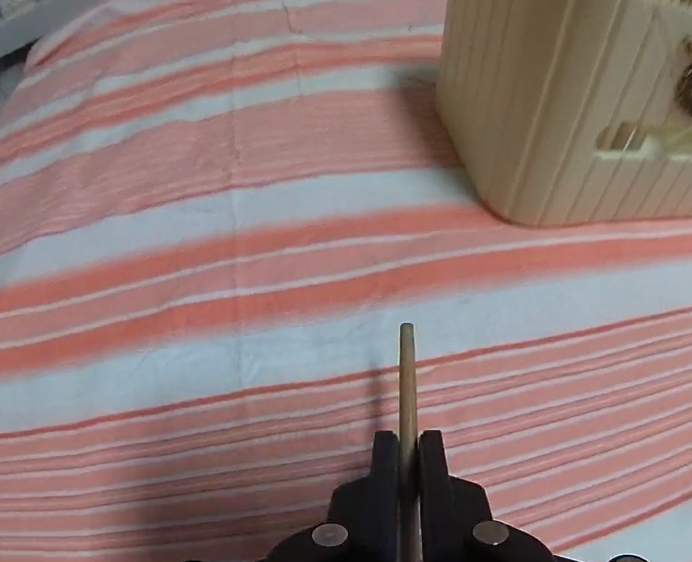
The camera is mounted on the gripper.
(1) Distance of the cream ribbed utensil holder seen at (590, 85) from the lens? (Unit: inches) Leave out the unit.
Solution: 5.4
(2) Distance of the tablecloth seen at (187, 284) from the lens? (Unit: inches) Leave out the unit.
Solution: 7.6
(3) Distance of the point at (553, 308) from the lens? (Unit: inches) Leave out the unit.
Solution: 6.9
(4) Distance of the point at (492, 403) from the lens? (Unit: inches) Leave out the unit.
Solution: 6.1
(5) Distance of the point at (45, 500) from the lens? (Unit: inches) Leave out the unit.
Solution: 5.5
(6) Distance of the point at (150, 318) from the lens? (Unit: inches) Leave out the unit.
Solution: 7.2
